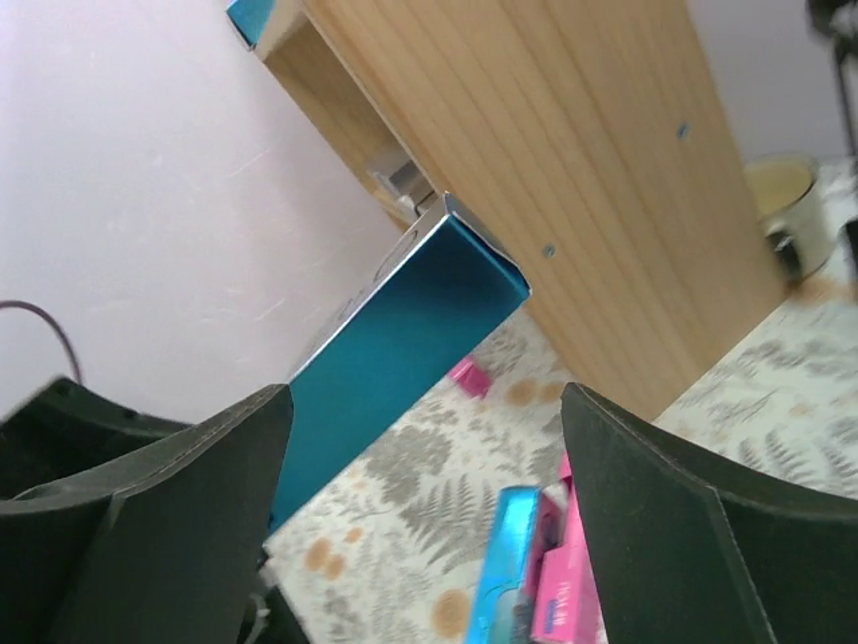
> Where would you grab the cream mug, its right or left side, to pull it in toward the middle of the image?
left
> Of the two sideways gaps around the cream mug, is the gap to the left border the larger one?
yes
